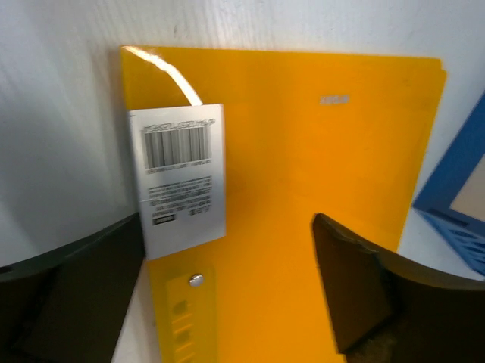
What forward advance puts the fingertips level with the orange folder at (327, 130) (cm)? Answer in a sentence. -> For the fingertips to be even with the orange folder at (327, 130), the arm must advance 6.3 centimetres.
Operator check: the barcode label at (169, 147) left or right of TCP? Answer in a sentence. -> The barcode label at (169, 147) is positioned to the gripper's left.
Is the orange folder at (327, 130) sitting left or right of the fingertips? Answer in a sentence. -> The side of the gripper that the orange folder at (327, 130) is on is the right.
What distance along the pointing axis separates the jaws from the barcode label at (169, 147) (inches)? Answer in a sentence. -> Moving straight along its axis, the tool tip reaches the level of the barcode label at (169, 147) after 0.5 inches.
